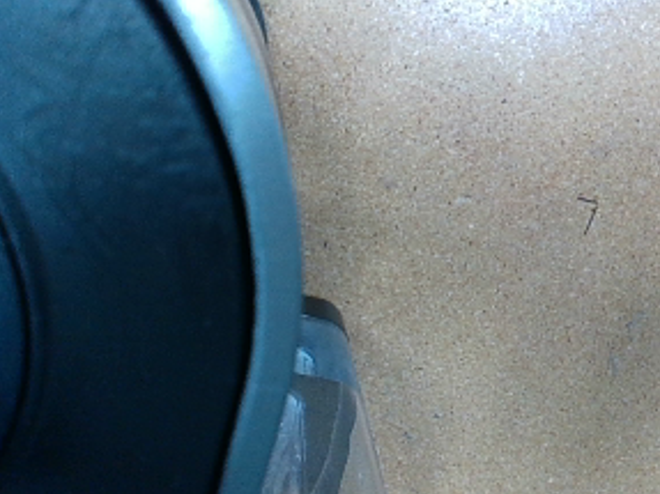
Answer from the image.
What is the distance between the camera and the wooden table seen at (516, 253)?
0.412 metres

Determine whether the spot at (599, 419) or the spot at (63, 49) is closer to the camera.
The spot at (63, 49)

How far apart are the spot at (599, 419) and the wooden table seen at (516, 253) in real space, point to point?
0.137 metres

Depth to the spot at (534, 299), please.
0.424 metres

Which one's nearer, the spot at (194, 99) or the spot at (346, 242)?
The spot at (194, 99)

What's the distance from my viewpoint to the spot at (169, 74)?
0.064 metres

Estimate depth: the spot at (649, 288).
0.428 metres

